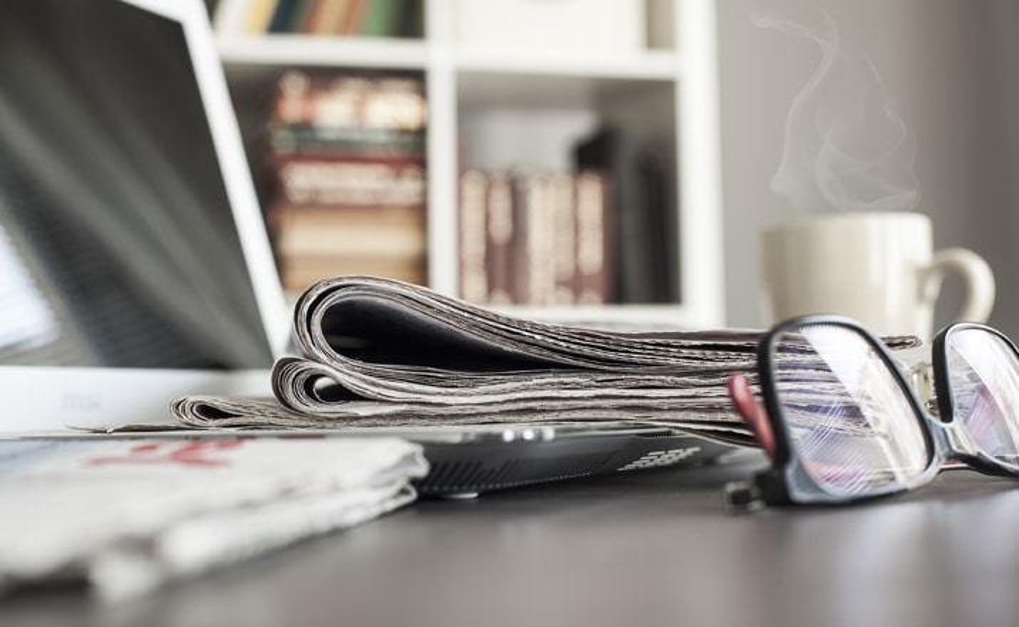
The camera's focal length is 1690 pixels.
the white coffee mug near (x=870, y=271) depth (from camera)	83.4 centimeters
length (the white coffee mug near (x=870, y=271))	11.6 centimeters
